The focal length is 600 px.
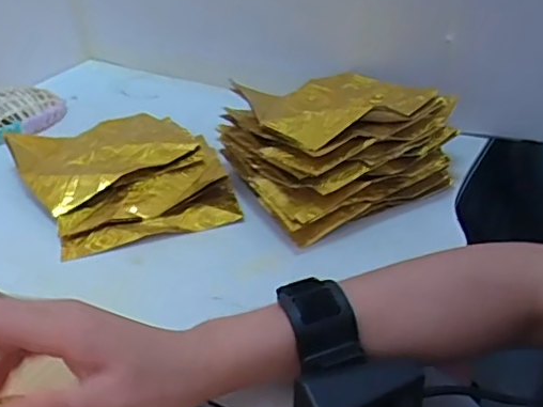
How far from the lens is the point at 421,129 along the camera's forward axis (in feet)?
1.672

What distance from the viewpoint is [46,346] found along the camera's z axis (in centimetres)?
27.1

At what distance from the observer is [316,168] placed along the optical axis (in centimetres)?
45.7

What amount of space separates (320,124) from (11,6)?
0.445 meters

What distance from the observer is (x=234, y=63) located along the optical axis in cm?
74.9

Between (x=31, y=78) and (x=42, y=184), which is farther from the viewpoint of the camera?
(x=31, y=78)

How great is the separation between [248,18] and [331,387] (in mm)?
424

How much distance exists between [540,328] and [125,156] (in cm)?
38.9

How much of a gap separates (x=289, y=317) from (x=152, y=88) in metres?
0.482

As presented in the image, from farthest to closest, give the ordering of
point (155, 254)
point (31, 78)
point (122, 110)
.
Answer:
point (31, 78) → point (122, 110) → point (155, 254)

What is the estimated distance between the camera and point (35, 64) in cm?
82.8

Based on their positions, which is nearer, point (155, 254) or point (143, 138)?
point (155, 254)

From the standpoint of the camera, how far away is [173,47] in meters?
0.765

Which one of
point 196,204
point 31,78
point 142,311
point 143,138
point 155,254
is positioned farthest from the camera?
point 31,78

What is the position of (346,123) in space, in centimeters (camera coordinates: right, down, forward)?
(6.1, -6.5, 48.5)

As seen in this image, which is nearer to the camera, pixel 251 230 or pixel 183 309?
pixel 183 309

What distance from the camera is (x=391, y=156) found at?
48.8 centimetres

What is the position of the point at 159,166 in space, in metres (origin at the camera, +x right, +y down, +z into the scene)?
(-0.103, -0.035, 0.557)

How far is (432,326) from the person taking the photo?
13.31 inches

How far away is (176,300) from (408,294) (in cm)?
16.8

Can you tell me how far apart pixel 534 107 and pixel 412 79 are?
129 mm

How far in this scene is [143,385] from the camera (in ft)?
0.907

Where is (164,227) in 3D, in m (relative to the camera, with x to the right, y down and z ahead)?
(-0.090, 0.020, 0.502)
